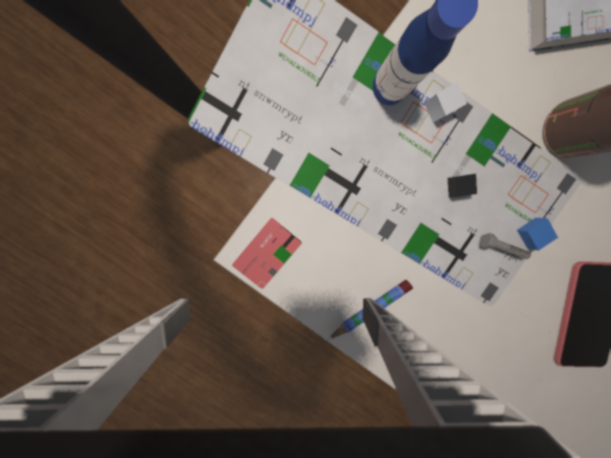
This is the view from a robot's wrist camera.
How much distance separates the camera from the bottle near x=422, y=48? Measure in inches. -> 7.7
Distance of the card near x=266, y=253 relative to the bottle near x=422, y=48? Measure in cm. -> 26.5
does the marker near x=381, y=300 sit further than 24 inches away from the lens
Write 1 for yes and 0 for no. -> 0
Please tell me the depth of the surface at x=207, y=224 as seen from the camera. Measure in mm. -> 1050
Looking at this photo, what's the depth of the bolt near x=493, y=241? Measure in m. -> 0.303
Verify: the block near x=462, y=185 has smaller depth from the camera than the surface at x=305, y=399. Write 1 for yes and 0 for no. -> 1
